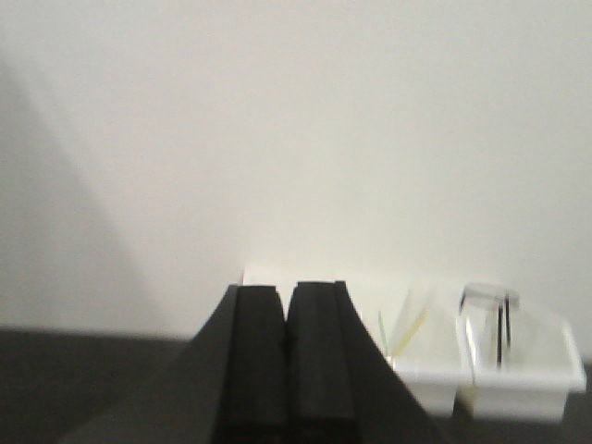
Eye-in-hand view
- Tell me the depth offset from the surface at column 405, row 421 to the surface at column 455, row 335. Answer in a sentence.
- In this image, the surface at column 455, row 335 is behind the surface at column 405, row 421 by roughly 22.1 inches.
- Depth comparison between the surface at column 582, row 334 and the surface at column 391, row 386: which is farther? Answer in a sentence.
- Between the surface at column 582, row 334 and the surface at column 391, row 386, the object deeper in the scene is the surface at column 582, row 334.
- How far away from the viewer does the surface at column 370, row 236 sit? Answer in a sentence.
- As far as I can tell, the surface at column 370, row 236 is 31.9 inches from the camera.
- For this image, determine the depth of the surface at column 191, row 300. Answer in a sentence.
- From the viewpoint of this photo, the surface at column 191, row 300 is 31.4 inches away.
- Distance from the surface at column 582, row 334 to the surface at column 391, row 386? Answer in a sentence.
- Measured in 3D, the distance from the surface at column 391, row 386 to the surface at column 582, row 334 is 37.9 inches.
- Quick one: depth of the surface at column 242, row 261? Answer in a sentence.
- The surface at column 242, row 261 has a depth from the camera of 31.4 inches.
